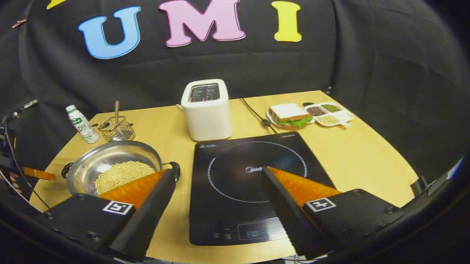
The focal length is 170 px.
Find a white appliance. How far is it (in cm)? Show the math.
Pixel: (204, 98)
Edges: (184, 113), (229, 107)
Apparent size = sqrt((229 - 184)^2 + (113 - 107)^2) = 45 px
True size: about 11.2 cm
Depth = focal length * true size / apparent size = 170 * 11.2 / 45 = 42.3 cm
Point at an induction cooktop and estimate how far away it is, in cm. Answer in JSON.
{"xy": [233, 218], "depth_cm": 21.9}
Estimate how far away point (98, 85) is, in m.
0.732
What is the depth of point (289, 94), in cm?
73.4
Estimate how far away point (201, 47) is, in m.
0.720
